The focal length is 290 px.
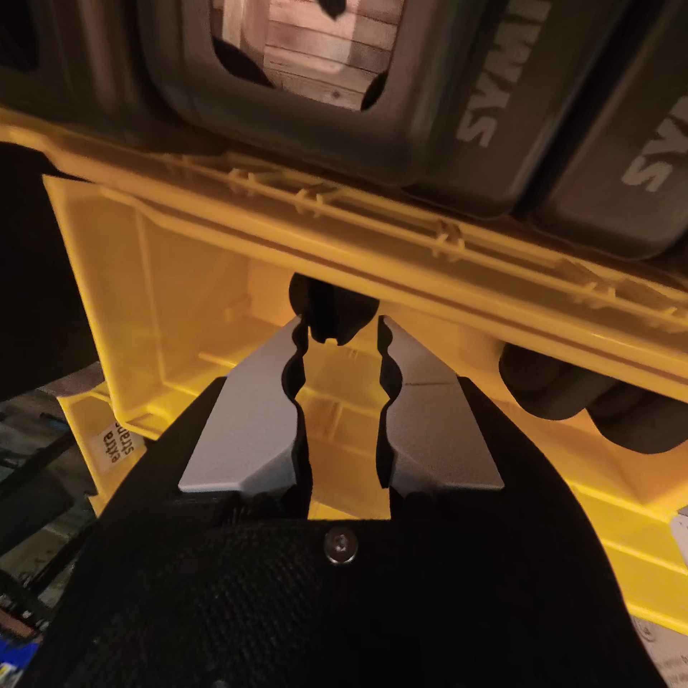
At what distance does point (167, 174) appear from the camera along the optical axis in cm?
8.1

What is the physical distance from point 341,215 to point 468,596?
0.091 metres

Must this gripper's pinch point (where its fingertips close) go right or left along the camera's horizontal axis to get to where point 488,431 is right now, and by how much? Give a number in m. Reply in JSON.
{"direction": "right", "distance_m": 0.038}

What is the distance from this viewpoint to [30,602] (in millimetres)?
1616

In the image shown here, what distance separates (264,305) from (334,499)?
0.132 m

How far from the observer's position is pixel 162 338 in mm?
140

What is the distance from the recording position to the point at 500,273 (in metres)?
0.086

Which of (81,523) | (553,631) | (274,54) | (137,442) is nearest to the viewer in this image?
(553,631)

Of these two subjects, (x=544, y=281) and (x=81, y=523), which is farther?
(x=81, y=523)

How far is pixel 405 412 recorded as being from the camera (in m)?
0.081

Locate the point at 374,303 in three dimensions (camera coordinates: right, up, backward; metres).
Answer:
(0.015, 0.020, -0.142)

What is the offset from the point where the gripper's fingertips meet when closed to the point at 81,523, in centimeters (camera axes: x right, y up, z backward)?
(-264.9, -182.1, -275.6)

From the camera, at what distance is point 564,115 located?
80mm

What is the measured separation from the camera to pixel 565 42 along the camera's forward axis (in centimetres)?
7.2

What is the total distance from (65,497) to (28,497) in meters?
0.312

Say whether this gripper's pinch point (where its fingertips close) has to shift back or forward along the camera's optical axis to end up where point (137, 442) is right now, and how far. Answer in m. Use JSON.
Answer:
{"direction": "forward", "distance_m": 0.049}

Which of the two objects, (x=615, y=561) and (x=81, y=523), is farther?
(x=81, y=523)

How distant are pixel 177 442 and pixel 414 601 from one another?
6.2cm

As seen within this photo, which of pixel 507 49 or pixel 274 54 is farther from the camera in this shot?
pixel 274 54

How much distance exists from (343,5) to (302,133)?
9.1 cm

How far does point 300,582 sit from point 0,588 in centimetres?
253.5

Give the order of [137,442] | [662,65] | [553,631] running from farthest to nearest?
[137,442], [662,65], [553,631]

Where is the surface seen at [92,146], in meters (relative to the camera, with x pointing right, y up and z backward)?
(-0.072, 0.056, -0.083)

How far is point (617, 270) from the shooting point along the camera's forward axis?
11.2cm

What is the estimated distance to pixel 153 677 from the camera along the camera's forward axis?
3.7cm

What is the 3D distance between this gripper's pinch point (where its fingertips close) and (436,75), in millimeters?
111

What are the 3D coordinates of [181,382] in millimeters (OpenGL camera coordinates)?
(-88, -21, -156)
